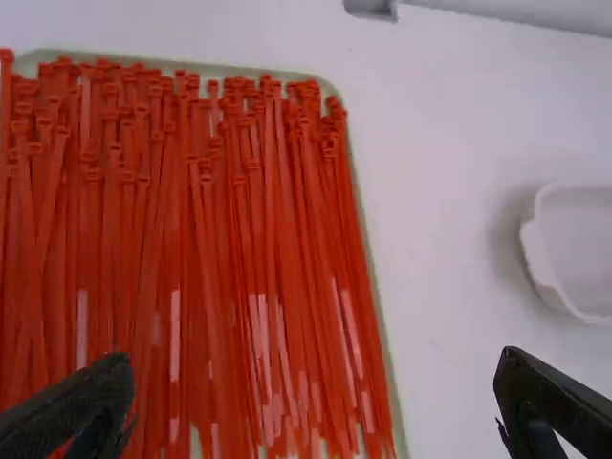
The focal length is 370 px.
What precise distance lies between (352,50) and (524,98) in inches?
9.11

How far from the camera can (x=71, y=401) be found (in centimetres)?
7.1

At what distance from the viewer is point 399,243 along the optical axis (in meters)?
0.339

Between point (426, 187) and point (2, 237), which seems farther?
point (426, 187)

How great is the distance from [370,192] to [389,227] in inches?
1.42

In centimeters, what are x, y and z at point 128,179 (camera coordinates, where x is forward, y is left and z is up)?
(26.5, 13.3, 3.9)

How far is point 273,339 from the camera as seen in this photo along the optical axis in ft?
0.886

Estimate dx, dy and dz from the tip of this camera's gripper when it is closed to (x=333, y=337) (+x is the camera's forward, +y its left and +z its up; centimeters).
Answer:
(19.0, -1.4, -4.5)

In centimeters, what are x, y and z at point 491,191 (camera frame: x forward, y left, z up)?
(39.4, -18.7, 4.4)

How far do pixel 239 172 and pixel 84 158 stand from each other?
11.0 cm

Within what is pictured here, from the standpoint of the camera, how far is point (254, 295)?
274 millimetres

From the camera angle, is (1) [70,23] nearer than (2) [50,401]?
No

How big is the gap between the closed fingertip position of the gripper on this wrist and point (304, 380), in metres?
0.189

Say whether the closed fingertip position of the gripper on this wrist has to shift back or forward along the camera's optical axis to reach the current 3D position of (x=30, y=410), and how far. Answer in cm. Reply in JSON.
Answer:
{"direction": "back", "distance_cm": 3.1}

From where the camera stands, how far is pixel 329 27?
0.390 metres

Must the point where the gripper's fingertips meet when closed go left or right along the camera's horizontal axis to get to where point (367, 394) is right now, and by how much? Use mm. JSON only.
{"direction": "right", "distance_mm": 40}

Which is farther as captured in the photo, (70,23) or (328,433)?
(70,23)

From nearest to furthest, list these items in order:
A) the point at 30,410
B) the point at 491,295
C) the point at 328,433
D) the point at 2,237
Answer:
the point at 30,410, the point at 2,237, the point at 328,433, the point at 491,295

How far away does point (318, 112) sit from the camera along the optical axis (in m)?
0.339

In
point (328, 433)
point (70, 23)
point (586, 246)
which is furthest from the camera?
point (586, 246)

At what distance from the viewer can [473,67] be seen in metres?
0.445

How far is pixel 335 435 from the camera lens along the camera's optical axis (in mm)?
267

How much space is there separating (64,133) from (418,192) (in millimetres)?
297

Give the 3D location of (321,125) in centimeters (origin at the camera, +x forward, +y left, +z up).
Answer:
(33.8, -0.7, 9.7)

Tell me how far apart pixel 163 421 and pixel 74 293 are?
10.0 cm

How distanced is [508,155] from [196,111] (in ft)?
1.102

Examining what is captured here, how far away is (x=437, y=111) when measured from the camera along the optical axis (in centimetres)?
40.4
